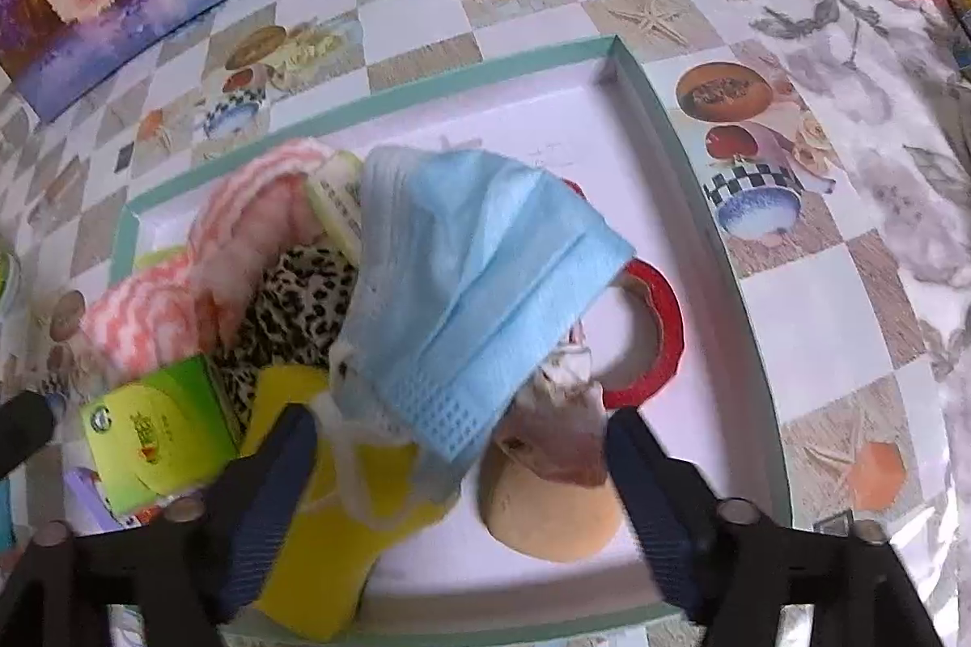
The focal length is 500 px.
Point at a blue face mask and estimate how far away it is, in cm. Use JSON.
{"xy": [485, 257], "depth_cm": 12.1}
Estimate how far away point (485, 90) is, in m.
0.229
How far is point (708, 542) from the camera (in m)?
0.065
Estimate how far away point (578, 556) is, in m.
0.151
